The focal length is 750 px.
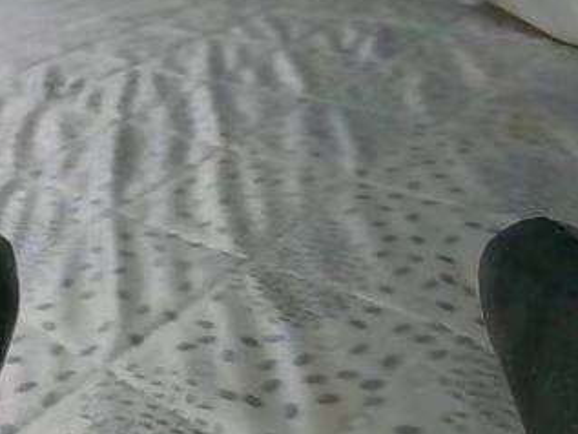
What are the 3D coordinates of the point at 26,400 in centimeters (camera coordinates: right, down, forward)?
(-11.0, 7.7, 30.1)

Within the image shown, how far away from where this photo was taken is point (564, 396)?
8.5 cm

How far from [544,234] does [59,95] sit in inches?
22.51

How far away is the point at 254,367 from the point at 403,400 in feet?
0.204

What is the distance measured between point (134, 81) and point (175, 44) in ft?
0.302

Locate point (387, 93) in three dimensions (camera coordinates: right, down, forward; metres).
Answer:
(0.071, -0.091, 0.559)

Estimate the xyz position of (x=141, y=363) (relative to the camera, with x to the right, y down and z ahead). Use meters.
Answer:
(-0.064, 0.064, 0.316)

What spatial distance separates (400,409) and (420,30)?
1.530 ft

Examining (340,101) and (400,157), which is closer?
(400,157)

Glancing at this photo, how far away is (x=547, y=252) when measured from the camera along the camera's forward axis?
0.094 meters

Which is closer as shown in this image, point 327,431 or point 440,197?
point 327,431

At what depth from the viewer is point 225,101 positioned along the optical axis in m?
0.573

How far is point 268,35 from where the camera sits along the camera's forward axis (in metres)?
0.701

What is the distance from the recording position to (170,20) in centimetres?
77.6

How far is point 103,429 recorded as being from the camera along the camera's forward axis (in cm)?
28.5

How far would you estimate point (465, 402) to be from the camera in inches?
11.38

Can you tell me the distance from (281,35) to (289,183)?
0.946 ft

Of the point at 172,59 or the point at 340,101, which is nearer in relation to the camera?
the point at 340,101

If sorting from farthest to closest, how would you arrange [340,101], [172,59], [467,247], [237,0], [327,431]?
[237,0], [172,59], [340,101], [467,247], [327,431]

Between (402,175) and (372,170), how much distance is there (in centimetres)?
1.9

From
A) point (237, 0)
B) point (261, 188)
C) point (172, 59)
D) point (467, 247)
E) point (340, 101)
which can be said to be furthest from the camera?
point (237, 0)

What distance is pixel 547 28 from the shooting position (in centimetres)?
62.0

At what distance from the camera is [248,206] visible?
1.403ft
